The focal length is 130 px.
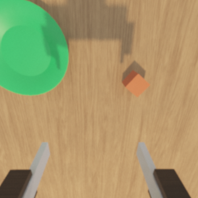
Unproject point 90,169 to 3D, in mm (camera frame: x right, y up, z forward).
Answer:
(-21, -178, 337)

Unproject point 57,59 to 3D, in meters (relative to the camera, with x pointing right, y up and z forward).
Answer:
(-0.069, 0.065, 0.215)

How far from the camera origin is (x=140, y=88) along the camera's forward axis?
0.22 m

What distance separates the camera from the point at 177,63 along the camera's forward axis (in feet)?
0.78

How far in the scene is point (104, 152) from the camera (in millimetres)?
316

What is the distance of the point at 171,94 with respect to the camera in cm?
26.3

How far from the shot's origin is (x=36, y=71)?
227mm

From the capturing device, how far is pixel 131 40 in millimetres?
218

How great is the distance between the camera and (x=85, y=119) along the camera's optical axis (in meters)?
0.28

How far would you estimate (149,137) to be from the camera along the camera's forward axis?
11.99 inches

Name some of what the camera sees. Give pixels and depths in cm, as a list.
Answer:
- block (135, 83): 21.9 cm
- plate (20, 46): 21.0 cm

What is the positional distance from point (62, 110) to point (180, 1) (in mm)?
268
